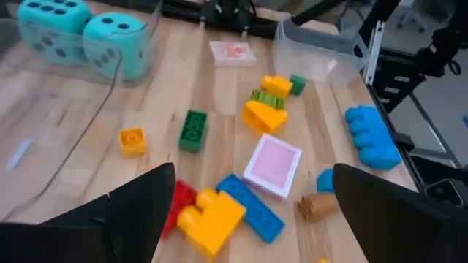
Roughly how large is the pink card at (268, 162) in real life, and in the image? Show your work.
Real size ≈ 6.9 cm
Opposite edges: (252, 154), (294, 175)
Apparent size = √((294 − 252)² + (175 − 154)²) = 47 px
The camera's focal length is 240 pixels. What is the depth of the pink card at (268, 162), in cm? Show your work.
Distance = focal length × real size ÷ apparent size = 240 × 6.9 ÷ 47 = 35.2 cm
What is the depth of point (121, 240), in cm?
6.5
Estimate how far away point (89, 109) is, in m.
0.36
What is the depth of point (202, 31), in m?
0.57
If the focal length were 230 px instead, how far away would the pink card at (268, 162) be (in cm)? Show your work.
Distance = focal length × real size ÷ apparent size = 230 × 6.9 ÷ 47 = 33.8 cm
